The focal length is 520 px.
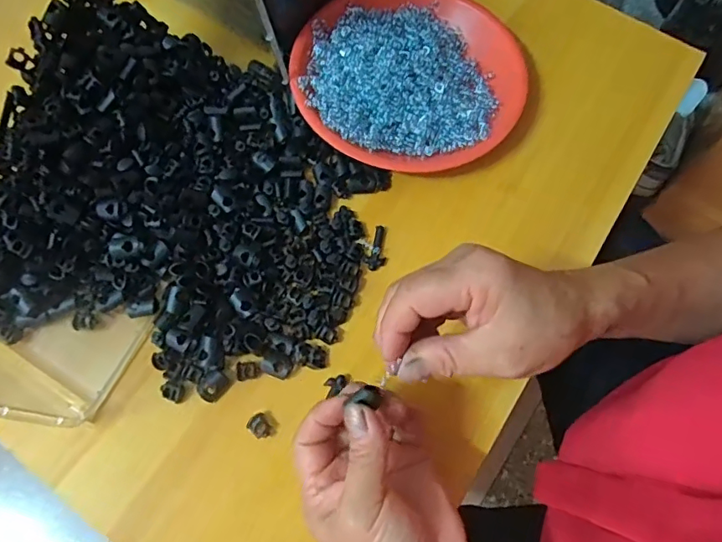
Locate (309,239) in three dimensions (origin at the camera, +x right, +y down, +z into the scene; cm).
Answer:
(-3.8, -2.5, 39.2)

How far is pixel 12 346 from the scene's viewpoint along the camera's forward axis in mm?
368

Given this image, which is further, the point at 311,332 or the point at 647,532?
the point at 311,332

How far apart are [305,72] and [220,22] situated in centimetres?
10.7

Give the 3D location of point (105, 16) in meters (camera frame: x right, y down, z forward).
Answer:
(-0.191, -0.191, 0.382)

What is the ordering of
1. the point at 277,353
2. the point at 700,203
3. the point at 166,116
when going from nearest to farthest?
the point at 277,353, the point at 166,116, the point at 700,203

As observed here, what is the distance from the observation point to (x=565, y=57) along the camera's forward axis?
46.8cm

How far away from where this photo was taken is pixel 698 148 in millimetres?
918

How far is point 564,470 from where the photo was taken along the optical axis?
0.32m

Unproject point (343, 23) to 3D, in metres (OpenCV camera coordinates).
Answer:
(-0.015, -0.215, 0.437)

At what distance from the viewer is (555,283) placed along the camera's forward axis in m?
0.26

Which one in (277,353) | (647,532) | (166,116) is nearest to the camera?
(647,532)

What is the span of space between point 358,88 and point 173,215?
175 mm

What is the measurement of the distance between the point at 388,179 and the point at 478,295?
0.19m

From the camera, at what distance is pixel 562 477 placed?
0.32 metres

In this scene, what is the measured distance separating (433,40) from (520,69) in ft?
0.26

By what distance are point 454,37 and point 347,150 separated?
15.8 cm

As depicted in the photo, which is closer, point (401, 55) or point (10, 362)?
point (10, 362)

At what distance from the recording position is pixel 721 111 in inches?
41.35

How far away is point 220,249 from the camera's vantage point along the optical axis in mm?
379

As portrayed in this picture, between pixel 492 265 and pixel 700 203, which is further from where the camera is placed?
pixel 700 203

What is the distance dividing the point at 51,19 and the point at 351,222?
260 millimetres

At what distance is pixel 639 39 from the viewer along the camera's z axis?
0.48 metres
